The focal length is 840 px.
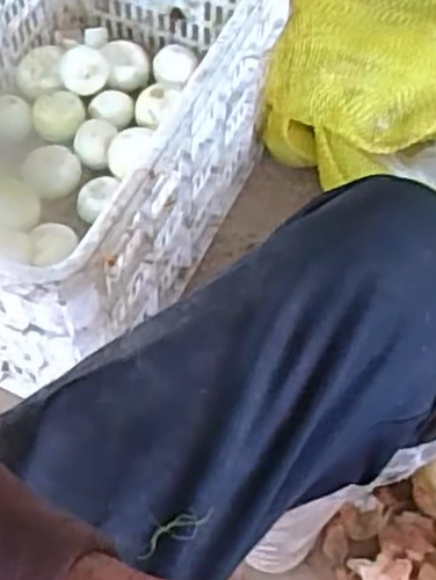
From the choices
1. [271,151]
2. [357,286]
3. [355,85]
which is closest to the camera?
[357,286]

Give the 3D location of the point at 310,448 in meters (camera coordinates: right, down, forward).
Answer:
(0.040, 0.070, 0.379)

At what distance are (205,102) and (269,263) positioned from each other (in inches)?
16.72

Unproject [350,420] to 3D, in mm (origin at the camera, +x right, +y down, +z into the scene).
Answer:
(60, 59, 391)

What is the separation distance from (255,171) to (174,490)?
700 millimetres

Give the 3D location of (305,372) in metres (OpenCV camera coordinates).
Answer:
(0.038, 0.036, 0.371)

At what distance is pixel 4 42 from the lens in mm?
1034

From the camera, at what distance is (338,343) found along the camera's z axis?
1.210 ft

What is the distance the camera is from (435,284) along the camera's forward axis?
1.271 ft

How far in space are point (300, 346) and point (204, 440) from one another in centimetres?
5.9

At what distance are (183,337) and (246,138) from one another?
2.013ft

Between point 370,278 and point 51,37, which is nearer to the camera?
point 370,278

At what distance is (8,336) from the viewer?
2.470ft

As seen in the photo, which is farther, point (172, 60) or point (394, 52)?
point (172, 60)

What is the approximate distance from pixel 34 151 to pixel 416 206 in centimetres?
69.2

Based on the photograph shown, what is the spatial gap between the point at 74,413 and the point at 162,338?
0.052 meters

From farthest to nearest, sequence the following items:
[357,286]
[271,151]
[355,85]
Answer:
[271,151]
[355,85]
[357,286]

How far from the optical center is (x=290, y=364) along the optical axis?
1.220 ft

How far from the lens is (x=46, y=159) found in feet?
3.276

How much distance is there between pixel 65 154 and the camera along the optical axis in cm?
99.5

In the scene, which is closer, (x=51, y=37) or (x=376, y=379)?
(x=376, y=379)

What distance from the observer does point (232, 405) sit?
375 mm

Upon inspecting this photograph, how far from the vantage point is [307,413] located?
371mm
